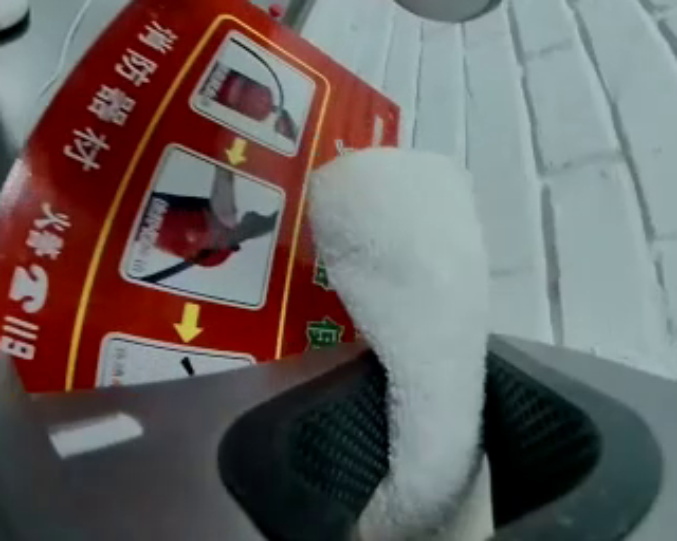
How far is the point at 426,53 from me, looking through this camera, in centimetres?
The distance between the lens and the point at 426,53 is 31.7 cm.

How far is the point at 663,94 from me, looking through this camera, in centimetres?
The distance between the lens and the point at 663,94 is 11.2 cm.

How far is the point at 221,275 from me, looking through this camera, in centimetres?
The distance between the lens and the point at 221,275 is 14.6 cm.

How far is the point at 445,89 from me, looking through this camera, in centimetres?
The distance between the lens and the point at 445,89 is 27.8 cm.

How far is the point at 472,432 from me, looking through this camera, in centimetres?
The distance between the lens and the point at 472,432 is 8.5 cm.

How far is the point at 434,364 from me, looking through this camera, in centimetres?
The distance between the lens and the point at 434,364 is 8.8 cm.

